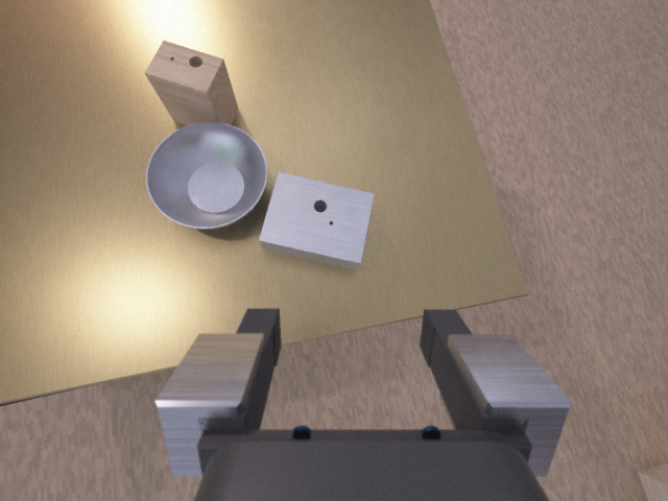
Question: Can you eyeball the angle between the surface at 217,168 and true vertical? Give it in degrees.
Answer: 90

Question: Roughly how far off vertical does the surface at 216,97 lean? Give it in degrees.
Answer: 0

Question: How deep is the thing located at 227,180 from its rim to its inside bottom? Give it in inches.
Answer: 1.3

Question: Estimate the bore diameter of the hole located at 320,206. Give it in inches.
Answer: 0.6

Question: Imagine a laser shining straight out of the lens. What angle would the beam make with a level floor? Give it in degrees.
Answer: 75

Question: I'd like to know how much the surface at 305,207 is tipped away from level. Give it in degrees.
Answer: 0

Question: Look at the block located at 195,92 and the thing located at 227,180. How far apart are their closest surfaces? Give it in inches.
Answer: 0.2

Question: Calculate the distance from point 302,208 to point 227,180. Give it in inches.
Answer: 4.1

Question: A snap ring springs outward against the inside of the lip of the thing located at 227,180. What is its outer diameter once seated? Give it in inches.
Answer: 4.8

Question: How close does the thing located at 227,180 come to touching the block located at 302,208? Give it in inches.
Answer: 0.3

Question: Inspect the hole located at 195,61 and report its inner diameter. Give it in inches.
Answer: 0.5

